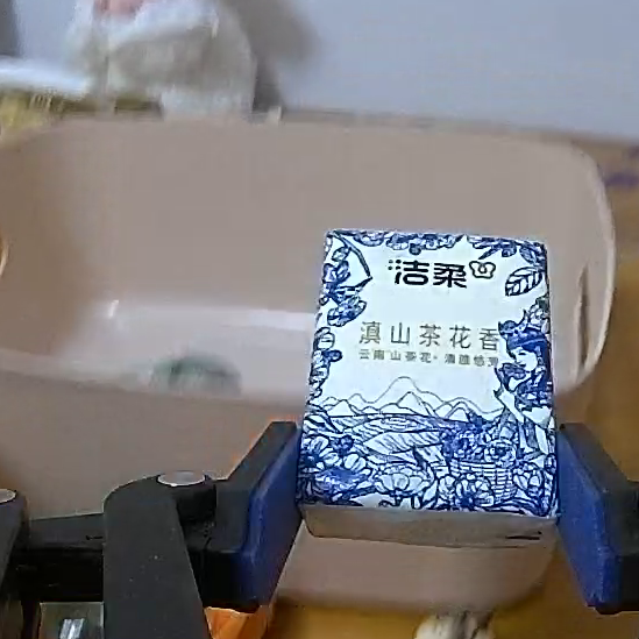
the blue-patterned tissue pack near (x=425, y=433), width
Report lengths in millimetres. about 39 millimetres
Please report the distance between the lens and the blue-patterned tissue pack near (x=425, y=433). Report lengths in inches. about 5.3 inches
